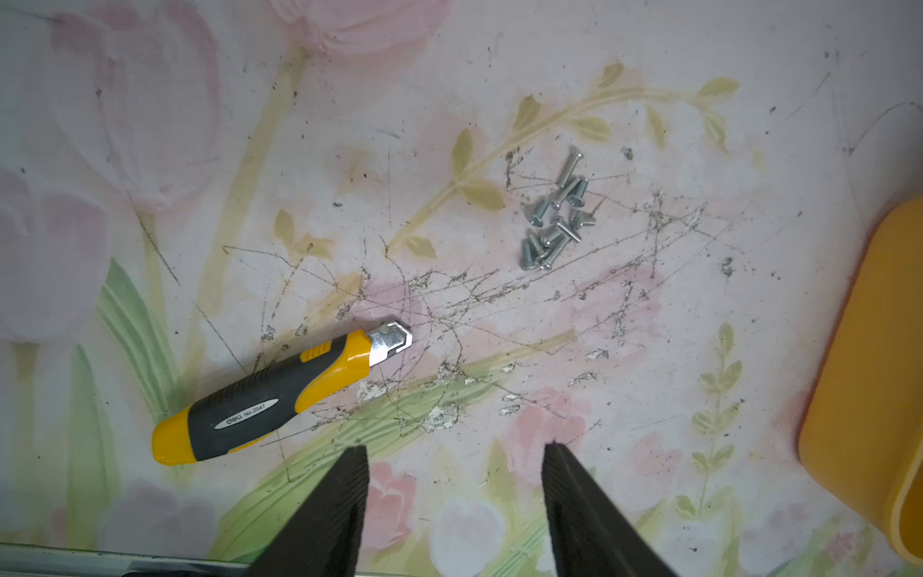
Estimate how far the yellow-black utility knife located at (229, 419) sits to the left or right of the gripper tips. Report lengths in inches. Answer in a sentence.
Measured left/right from the fingertips, the yellow-black utility knife located at (229, 419) sits 5.2 inches left.

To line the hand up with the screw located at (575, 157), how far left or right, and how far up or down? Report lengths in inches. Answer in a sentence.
Along its own axes, the gripper should go toward the screw located at (575, 157) by 2.9 inches right and 2.4 inches up.

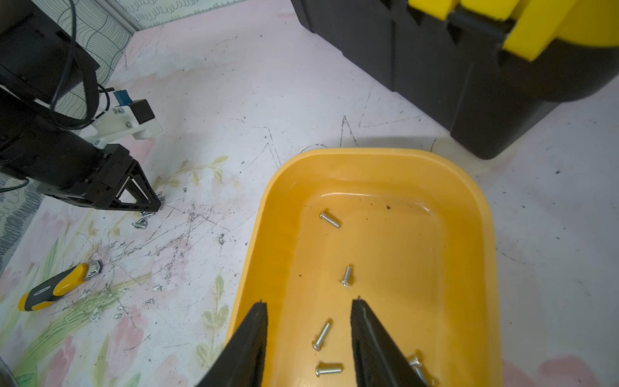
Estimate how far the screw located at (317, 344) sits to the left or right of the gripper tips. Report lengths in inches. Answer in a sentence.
Measured left/right from the fingertips, the screw located at (317, 344) sits 0.3 inches right.

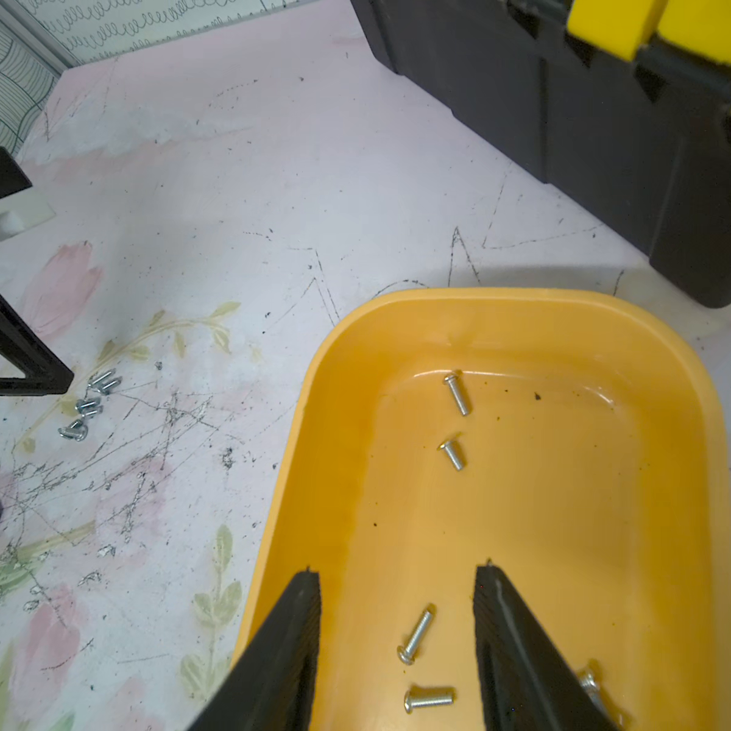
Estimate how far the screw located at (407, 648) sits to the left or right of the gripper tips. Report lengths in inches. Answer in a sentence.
Measured left/right from the fingertips, the screw located at (407, 648) sits 0.3 inches right.

